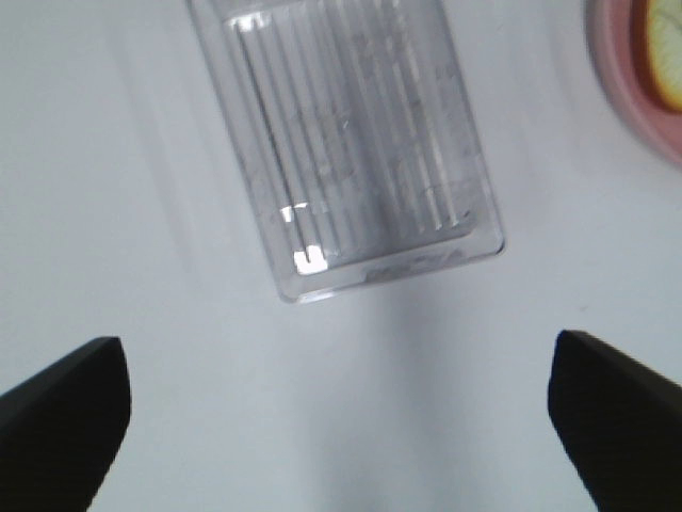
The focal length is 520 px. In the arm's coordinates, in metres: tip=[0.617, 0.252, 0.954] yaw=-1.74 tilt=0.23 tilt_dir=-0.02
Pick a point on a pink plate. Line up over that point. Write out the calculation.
Pink plate: pixel (616, 37)
Going straight down, the gripper lands at: (343, 235)
Error right in the image ≈ 0.161 m
Error up in the image ≈ 0.124 m
Image right, in the arm's axes = (cos(yaw), sin(yaw)) = (cos(-1.74), sin(-1.74)) = (-0.168, -0.986)
Image up, in the arm's axes = (-sin(yaw), cos(yaw)) = (0.986, -0.168)
Move = error right · image right + error up · image up = 0.161 · (-0.168, -0.986) + 0.124 · (0.986, -0.168) = (0.095, -0.180) m
Goal = tip + move = (0.617, 0.252) + (0.095, -0.180) = (0.712, 0.072) m
Length of the move = √(0.095² + (-0.180)²) = 0.204 m
Lined up to begin with (within 0.02 m)? 0.204 ≥ 0.02, so no
